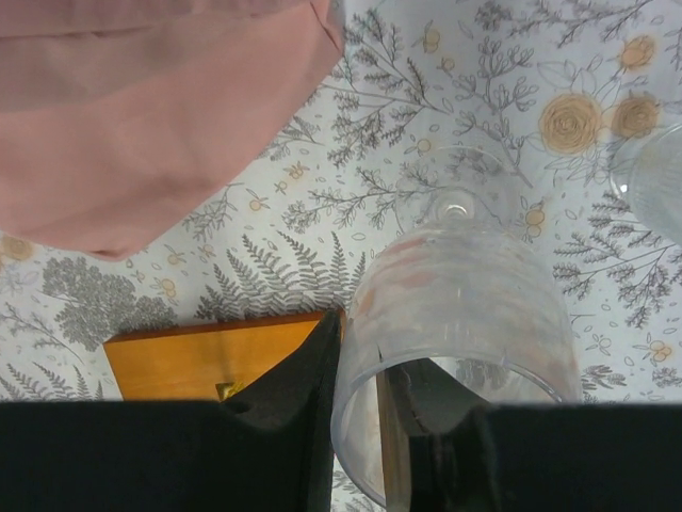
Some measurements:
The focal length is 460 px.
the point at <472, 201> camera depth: 13 inches
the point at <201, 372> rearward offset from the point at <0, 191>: 2 inches
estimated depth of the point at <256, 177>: 14 inches
